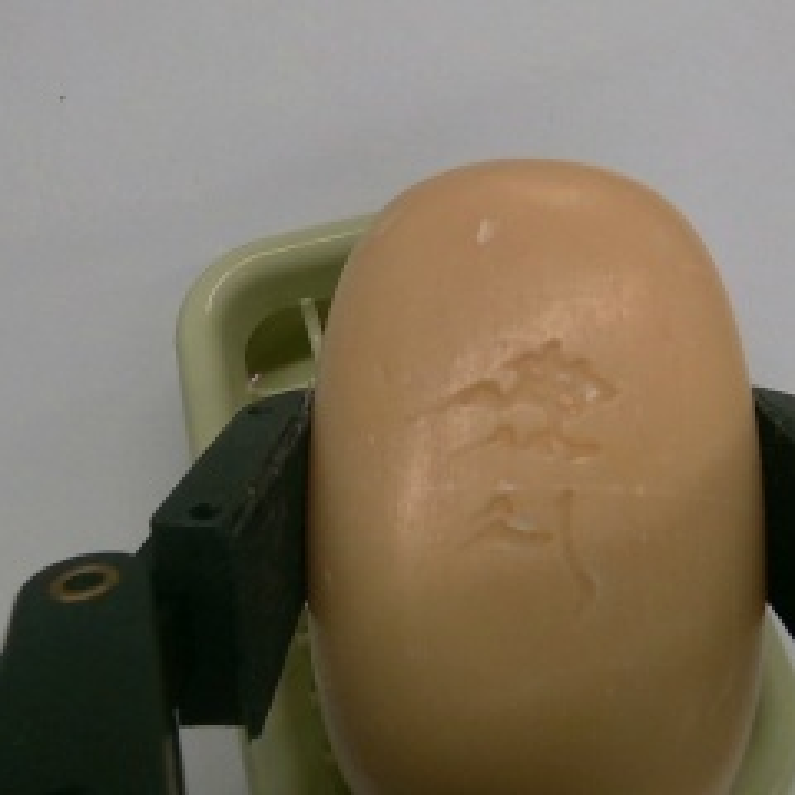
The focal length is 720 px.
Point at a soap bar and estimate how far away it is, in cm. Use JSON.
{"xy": [534, 475], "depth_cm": 7.4}
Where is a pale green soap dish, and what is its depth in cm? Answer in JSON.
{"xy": [253, 316], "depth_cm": 14.3}
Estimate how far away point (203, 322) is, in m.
0.13
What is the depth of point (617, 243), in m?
0.08
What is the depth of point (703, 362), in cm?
8.1
